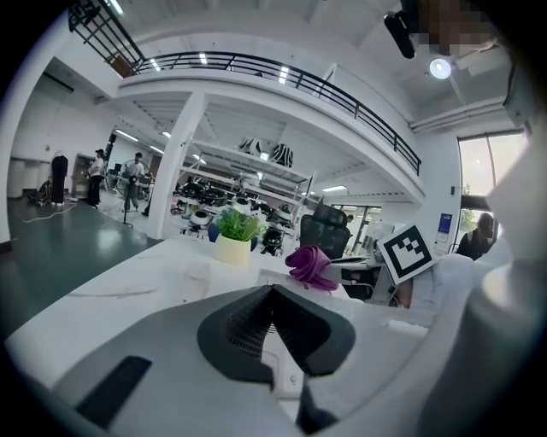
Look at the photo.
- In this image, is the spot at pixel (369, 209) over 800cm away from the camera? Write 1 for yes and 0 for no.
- 0
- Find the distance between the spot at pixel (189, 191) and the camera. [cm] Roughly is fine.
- approximately 170cm
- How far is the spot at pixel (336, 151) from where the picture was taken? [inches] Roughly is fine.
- approximately 98in
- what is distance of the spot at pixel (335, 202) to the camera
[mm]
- approximately 4707mm
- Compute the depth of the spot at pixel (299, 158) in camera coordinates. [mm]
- approximately 3414mm
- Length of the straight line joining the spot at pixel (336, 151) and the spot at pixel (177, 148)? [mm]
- approximately 2977mm
